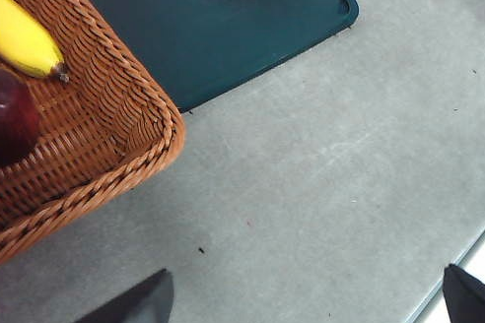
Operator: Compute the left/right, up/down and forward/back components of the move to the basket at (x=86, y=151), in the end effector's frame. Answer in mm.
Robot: 168 left, 32 down, 214 forward
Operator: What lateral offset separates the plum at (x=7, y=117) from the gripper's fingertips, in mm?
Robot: 184 left
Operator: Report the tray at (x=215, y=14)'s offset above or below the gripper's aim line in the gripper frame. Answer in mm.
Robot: 62 up
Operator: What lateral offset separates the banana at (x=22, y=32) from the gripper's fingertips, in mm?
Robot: 200 left
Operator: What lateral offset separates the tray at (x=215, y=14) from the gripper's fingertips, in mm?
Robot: 93 left
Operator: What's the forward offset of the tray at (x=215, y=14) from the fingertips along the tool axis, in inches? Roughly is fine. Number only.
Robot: 14
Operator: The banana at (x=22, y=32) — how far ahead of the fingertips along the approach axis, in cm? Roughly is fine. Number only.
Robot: 22
